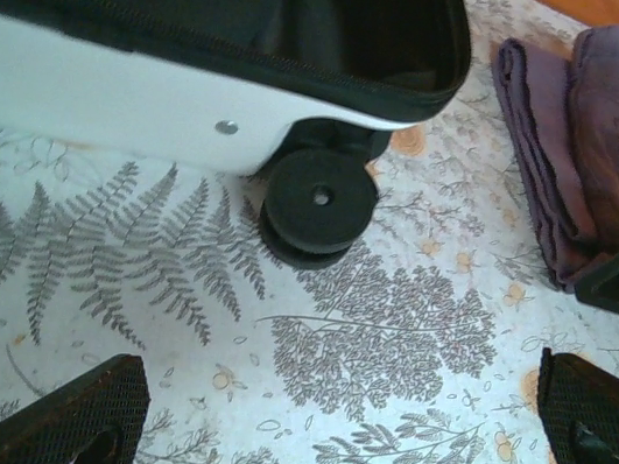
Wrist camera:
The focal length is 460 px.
How far is the cloth seen at x=582, y=116 displaced sideways from the gripper fingers? Right by 21.6 centimetres.
Along the gripper's pointing direction, would the cloth seen at x=582, y=116 lie beyond a 20 centimetres advance? Yes.
